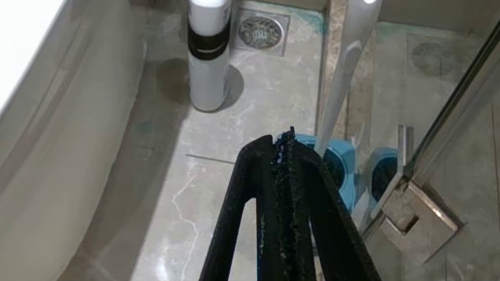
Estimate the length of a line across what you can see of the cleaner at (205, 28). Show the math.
Real span ≈ 5.7 cm
Edge pixels: (188, 28), (230, 30)
Apparent span = √((230 − 188)² + (30 − 28)²) = 42 px
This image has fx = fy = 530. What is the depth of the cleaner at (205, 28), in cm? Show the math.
Depth = focal length × real span / apparent span = 530 × 5.7 / 42 = 71.9 cm
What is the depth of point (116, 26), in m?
0.695
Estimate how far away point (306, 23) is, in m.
0.916
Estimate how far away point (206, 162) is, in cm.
78.6
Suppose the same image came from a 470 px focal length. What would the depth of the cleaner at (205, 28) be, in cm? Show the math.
Depth = focal length × real span / apparent span = 470 × 5.7 / 42 = 63.8 cm
